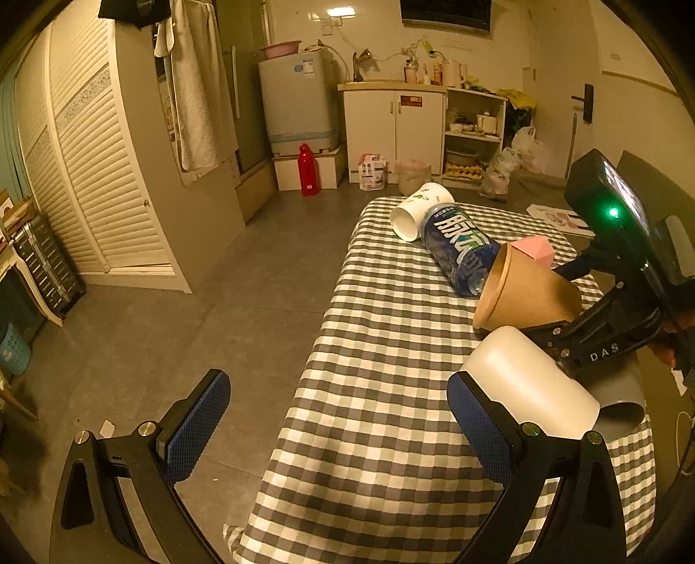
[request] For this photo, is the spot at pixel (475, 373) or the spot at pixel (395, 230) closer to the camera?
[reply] the spot at pixel (475, 373)
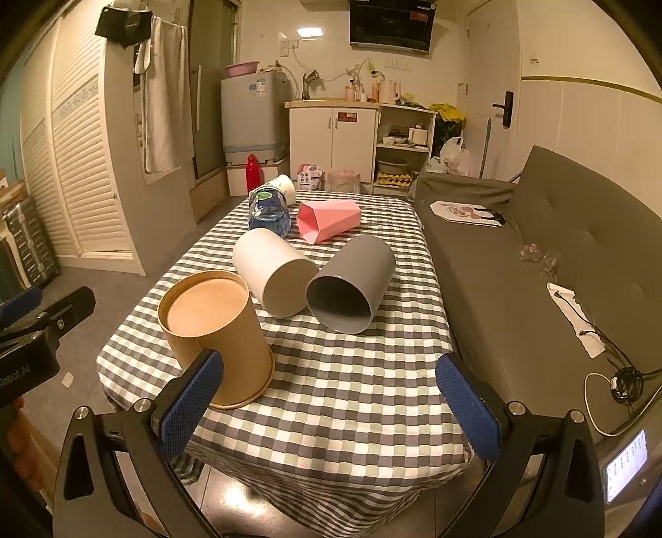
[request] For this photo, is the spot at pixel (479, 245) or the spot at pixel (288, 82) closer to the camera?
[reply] the spot at pixel (479, 245)
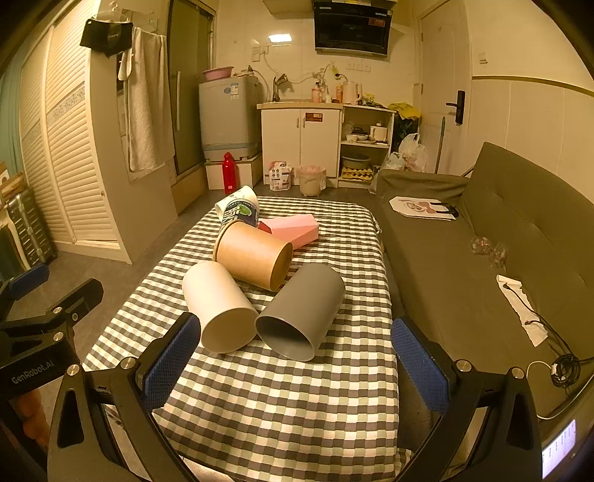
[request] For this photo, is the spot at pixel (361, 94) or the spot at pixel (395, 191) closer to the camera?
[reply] the spot at pixel (395, 191)
